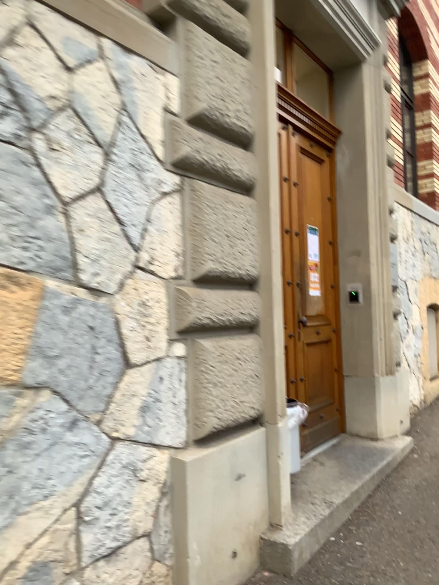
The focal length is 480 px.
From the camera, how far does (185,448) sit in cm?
221

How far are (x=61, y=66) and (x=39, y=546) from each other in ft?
5.59

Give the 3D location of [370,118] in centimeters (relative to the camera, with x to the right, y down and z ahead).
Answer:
(138, -152, 439)

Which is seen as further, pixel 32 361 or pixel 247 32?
pixel 247 32

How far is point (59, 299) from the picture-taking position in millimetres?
1757

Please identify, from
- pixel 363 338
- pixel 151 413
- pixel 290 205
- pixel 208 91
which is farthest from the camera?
pixel 363 338

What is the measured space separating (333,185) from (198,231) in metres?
2.50

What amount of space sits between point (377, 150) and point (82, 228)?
3382mm

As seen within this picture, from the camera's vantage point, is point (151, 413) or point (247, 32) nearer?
point (151, 413)

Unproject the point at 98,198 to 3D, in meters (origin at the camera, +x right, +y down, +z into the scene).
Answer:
(-0.48, -0.35, 1.93)

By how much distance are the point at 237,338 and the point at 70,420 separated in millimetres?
1026

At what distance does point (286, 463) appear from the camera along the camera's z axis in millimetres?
2854

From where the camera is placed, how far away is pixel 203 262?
236 cm

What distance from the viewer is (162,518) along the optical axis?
6.87 feet

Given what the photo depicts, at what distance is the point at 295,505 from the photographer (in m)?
2.89

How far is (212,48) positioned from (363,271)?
2.53 m

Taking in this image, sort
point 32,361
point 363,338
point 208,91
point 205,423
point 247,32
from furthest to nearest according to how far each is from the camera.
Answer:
point 363,338, point 247,32, point 208,91, point 205,423, point 32,361

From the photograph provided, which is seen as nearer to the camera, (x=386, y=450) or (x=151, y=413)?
(x=151, y=413)

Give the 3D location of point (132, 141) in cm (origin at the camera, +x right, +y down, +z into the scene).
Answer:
(-37, -62, 209)

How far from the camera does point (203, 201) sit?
237cm

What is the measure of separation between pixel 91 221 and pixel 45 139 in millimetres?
339

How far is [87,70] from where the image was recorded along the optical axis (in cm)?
191

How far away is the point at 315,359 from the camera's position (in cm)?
424
